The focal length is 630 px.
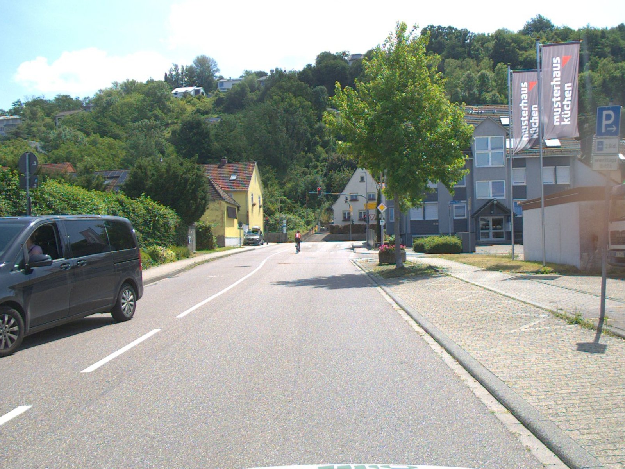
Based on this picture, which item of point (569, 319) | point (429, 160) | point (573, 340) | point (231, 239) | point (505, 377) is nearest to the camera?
point (505, 377)

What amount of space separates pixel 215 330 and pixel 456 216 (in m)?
47.2

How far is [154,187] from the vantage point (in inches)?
1566

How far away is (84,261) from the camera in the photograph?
34.0ft

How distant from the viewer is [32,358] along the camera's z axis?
838 cm

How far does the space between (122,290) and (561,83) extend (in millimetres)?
15633

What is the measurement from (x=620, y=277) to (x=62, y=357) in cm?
1441

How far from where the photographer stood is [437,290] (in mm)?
15085

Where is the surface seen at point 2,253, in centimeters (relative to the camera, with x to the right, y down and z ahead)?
(-492, 29, 1019)

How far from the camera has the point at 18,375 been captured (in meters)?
7.22

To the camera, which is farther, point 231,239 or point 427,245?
point 231,239

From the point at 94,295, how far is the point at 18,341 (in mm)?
1961

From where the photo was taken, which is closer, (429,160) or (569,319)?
(569,319)

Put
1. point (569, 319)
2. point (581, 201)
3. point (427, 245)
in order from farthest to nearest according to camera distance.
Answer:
point (427, 245)
point (581, 201)
point (569, 319)

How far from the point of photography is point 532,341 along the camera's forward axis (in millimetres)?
8267

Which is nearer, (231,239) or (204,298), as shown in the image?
(204,298)

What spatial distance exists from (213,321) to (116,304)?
178 centimetres

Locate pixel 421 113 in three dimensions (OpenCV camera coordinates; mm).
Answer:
(3634, -3832, 20914)

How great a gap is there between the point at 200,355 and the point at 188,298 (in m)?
7.70

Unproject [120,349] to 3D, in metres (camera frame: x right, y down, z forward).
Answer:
(-2.57, 1.47, 8.56)

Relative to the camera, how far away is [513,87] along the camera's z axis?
23465 millimetres

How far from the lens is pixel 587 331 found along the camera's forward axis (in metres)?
8.54

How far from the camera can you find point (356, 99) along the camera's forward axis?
21.2m
